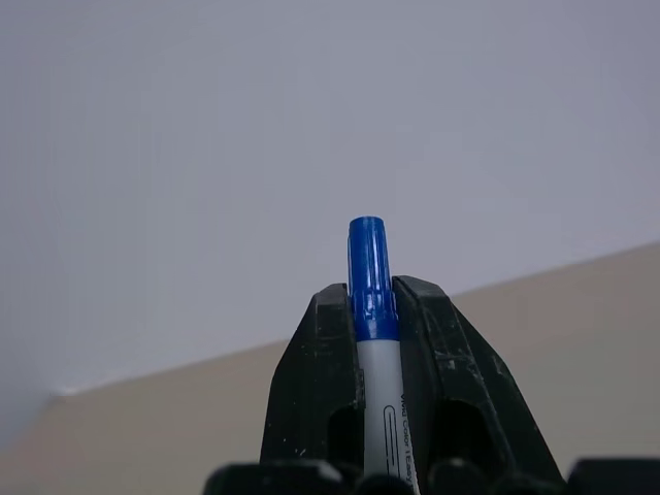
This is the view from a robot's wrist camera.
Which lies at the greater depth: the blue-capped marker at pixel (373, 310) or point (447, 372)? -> The blue-capped marker at pixel (373, 310).
